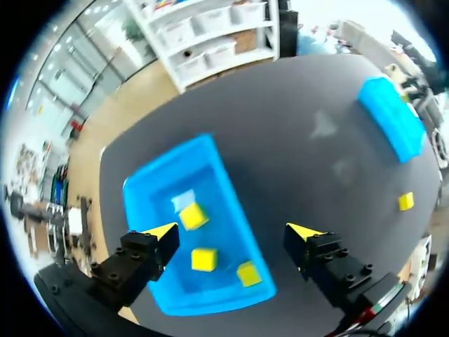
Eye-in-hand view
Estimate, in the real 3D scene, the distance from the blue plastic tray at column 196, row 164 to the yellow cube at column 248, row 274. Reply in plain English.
approx 18.7 cm
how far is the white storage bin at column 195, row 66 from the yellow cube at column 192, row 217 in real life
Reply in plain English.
Around 141.1 cm, point to point.
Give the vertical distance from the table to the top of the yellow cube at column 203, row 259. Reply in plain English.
Its top is 3.3 cm up.
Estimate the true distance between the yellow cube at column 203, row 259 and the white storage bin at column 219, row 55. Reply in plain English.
Straight line: 149.8 cm.
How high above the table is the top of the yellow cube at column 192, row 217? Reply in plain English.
It reaches 3.4 cm.
